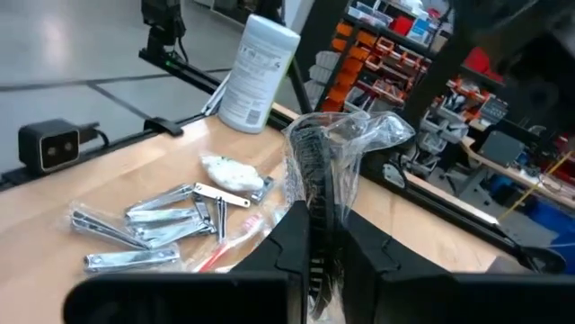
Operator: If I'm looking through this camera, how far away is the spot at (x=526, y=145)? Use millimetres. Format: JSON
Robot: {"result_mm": 2019}
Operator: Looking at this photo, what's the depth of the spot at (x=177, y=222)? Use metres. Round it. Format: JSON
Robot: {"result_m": 0.33}
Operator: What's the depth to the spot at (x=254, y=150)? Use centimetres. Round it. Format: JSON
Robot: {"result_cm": 57}
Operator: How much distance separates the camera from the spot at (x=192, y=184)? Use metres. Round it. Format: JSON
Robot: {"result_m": 0.39}
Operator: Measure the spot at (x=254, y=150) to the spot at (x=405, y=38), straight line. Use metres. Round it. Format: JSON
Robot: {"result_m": 2.12}
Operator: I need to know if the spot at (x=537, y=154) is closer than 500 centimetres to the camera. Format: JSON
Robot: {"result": true}
